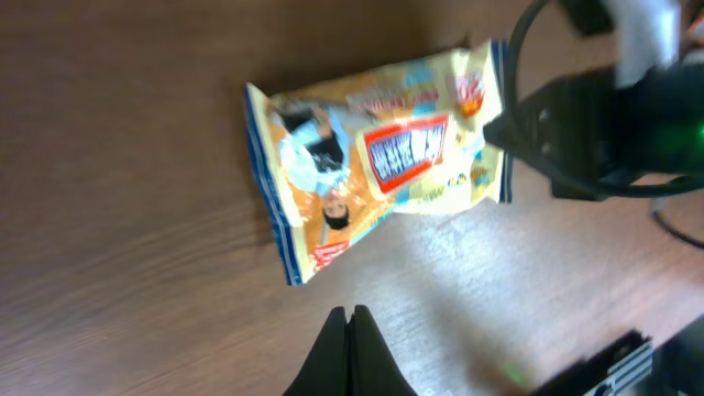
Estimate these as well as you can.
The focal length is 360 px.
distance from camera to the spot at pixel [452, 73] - 27.9 centimetres
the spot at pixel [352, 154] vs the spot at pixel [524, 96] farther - the spot at pixel [524, 96]
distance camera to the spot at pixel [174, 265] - 24.1 centimetres
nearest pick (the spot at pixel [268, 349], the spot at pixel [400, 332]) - the spot at pixel [268, 349]
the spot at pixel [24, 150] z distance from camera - 19.8 centimetres
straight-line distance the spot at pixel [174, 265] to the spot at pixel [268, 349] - 10.0 centimetres
